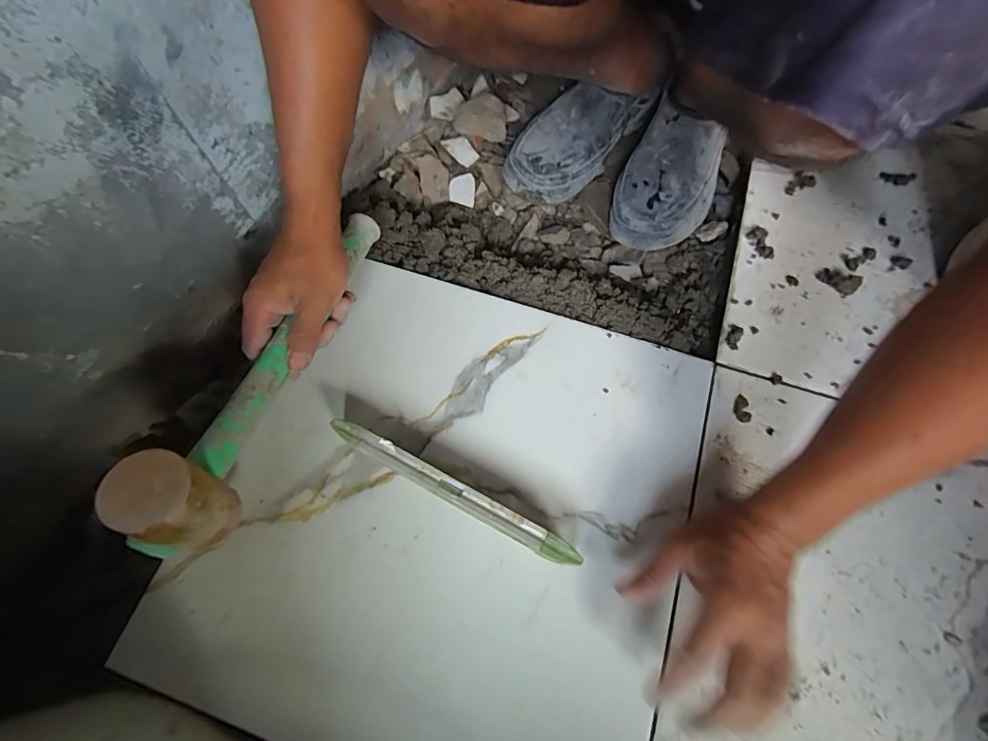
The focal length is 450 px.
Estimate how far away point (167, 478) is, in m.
0.33
